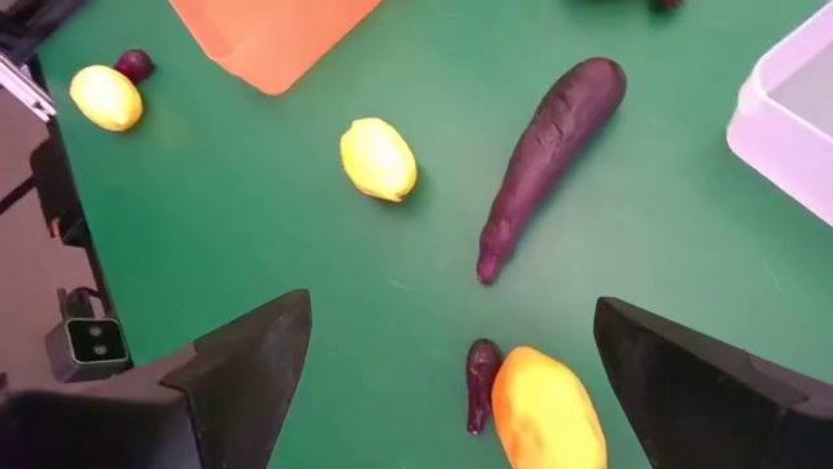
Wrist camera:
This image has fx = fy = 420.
[request] A hand sweeping in sideways from the left side of the frame would come level with which one first, the eggplant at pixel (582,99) or the yellow lemon-like fruit at pixel (378,155)?
a) the yellow lemon-like fruit
b) the eggplant
[reply] a
[request] To widen the gap between the yellow lemon-like fruit at pixel (378,155) and the eggplant, which way in the picture should the yellow lemon-like fruit at pixel (378,155) be slid, right or left?
a) left
b) right
[reply] a
